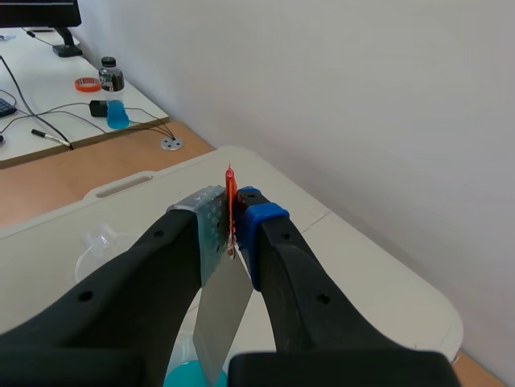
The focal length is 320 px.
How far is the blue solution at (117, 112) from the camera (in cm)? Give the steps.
Actual size ≈ 8.9 cm
Endpoints: (117, 101), (117, 128)
Apparent size = 128 - 101 = 27 px
Distance = focal length × actual size / apparent size = 320 × 8.9 / 27 = 105.5 cm
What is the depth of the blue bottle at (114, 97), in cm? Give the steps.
Actual size ≈ 22.7 cm
Endpoints: (107, 56), (120, 128)
Apparent size = √((120 - 107)² + (128 - 56)²) = 73 px
Distance = focal length × actual size / apparent size = 320 × 22.7 / 73 = 99.5 cm
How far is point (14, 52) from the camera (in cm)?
132.8
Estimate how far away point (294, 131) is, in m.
0.77
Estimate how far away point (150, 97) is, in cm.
124.9
